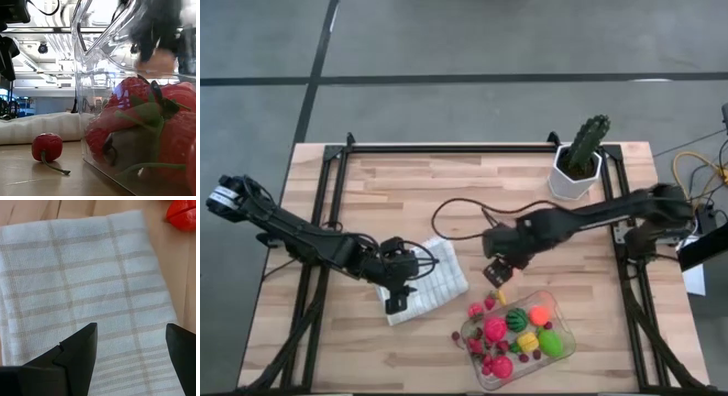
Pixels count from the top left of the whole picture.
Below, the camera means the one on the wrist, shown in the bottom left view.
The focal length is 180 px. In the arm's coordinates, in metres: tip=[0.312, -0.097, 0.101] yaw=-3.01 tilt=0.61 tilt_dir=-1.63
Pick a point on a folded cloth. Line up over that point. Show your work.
Folded cloth: pixel (83, 281)
Spot straight below the gripper: (116, 336)
Gap right in the image ≈ -0.036 m
Gap up in the image ≈ 0.055 m
Image right, in the arm's axes = (cos(yaw), sin(yaw)) = (cos(-3.01), sin(-3.01)) = (-0.991, -0.131)
Image up, in the arm's axes = (-sin(yaw), cos(yaw)) = (0.131, -0.991)
Move = gap right × image right + gap up × image up = -0.036 × (-0.991, -0.131) + 0.055 × (0.131, -0.991) = (0.043, -0.050) m
Target = tip + move = (0.312, -0.097) + (0.043, -0.050) = (0.355, -0.147) m
Length of the move = √(0.043² + (-0.050)²) = 0.066 m
Lined up already (within 0.02 m)? 0.066 ≥ 0.02, so no
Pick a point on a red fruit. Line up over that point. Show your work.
Red fruit: pixel (188, 213)
Spot straight below the gripper: (116, 336)
Gap right in the image ≈ 0.081 m
Gap up in the image ≈ 0.139 m
Image right, in the arm's axes = (cos(yaw), sin(yaw)) = (cos(-3.01), sin(-3.01)) = (-0.991, -0.131)
Image up, in the arm's axes = (-sin(yaw), cos(yaw)) = (0.131, -0.991)
Move = gap right × image right + gap up × image up = 0.081 × (-0.991, -0.131) + 0.139 × (0.131, -0.991) = (-0.062, -0.148) m
Target = tip + move = (0.312, -0.097) + (-0.062, -0.148) = (0.250, -0.245) m
Length of the move = √((-0.062)² + (-0.148)²) = 0.160 m
Lined up already (within 0.02 m)? 0.160 ≥ 0.02, so no
